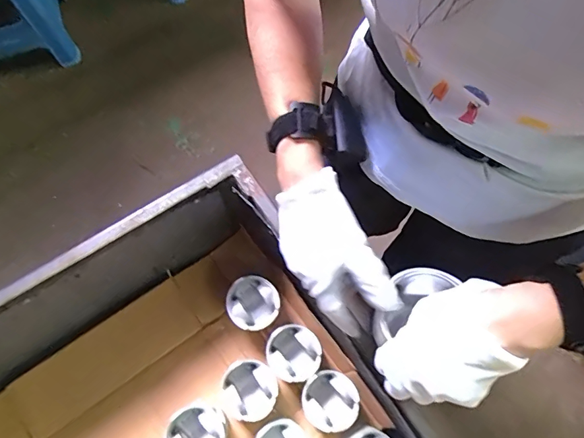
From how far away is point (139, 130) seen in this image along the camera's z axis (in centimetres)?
154.9

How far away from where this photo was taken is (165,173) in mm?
1352

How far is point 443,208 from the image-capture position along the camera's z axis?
41.7 centimetres

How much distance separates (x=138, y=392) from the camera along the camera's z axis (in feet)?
2.485

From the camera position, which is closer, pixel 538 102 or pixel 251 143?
pixel 538 102

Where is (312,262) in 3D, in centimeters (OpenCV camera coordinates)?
(2.0, 4.1, 40.5)

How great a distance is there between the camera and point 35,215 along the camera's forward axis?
1295 mm

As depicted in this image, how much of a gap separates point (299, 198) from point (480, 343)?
0.642 feet

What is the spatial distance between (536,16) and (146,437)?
81.3 centimetres

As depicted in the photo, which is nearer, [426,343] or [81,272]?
[426,343]

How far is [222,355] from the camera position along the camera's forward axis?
757 mm

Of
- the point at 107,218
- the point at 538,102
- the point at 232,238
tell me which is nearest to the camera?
the point at 538,102

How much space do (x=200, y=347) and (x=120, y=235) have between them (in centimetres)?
28.1

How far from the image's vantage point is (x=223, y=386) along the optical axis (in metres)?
0.696

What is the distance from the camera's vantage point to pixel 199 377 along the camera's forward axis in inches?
29.65

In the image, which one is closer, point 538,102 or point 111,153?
point 538,102

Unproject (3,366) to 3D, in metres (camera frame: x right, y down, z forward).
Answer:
(-0.486, 0.249, 0.714)

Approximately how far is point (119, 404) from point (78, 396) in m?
0.072

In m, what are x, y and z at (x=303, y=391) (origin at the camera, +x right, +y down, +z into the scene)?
(0.020, 0.286, 0.701)

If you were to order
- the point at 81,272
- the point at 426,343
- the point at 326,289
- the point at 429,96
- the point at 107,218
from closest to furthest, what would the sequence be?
the point at 429,96
the point at 426,343
the point at 326,289
the point at 81,272
the point at 107,218

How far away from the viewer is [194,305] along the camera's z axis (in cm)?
82.5

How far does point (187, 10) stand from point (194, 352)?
4.608 feet

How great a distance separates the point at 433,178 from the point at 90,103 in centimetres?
142.0
